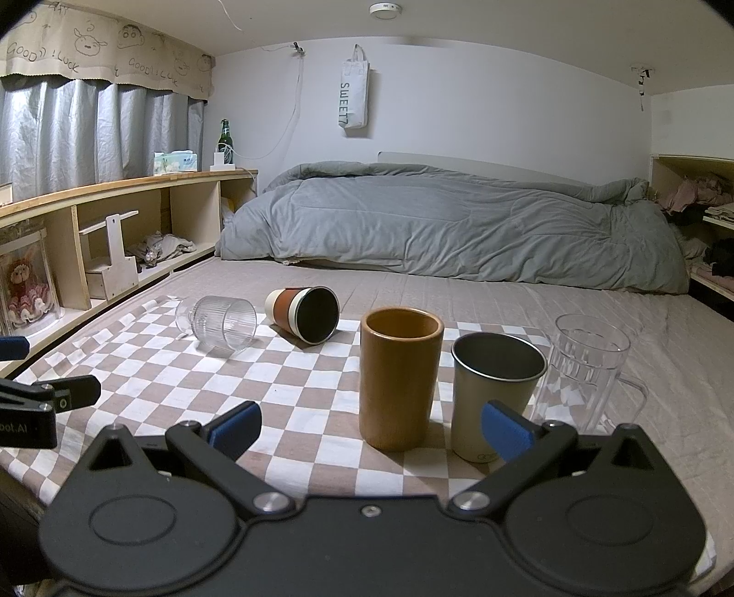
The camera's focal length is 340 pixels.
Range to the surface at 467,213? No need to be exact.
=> 45 inches
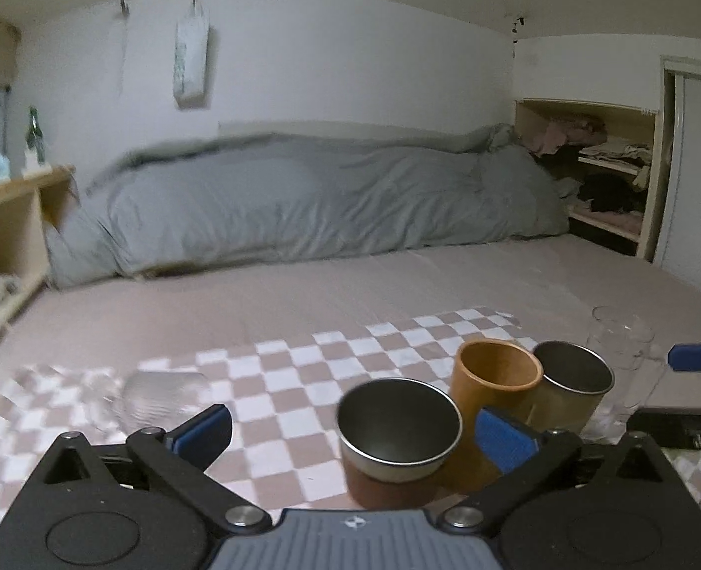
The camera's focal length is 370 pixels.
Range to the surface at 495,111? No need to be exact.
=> 63 inches
